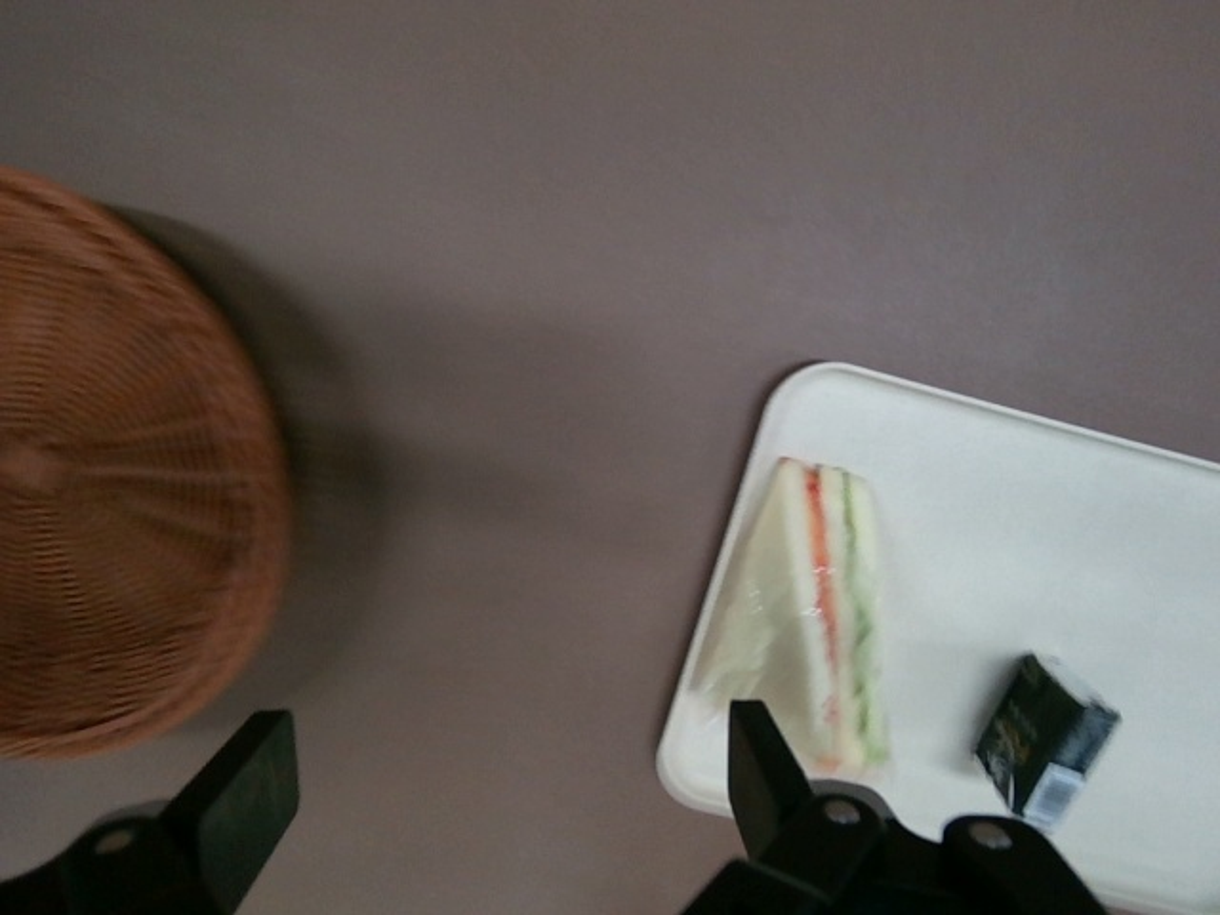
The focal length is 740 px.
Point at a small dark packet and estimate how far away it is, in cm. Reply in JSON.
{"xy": [1045, 732], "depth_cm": 39.3}
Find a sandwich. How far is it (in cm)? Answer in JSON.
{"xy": [811, 620], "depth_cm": 39.4}
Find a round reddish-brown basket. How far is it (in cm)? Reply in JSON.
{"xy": [115, 479], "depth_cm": 38.6}
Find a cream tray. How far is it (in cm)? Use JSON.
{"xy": [1030, 553], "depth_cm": 40.7}
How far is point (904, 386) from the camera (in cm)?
38.6
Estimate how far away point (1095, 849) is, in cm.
45.1
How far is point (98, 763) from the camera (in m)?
0.446
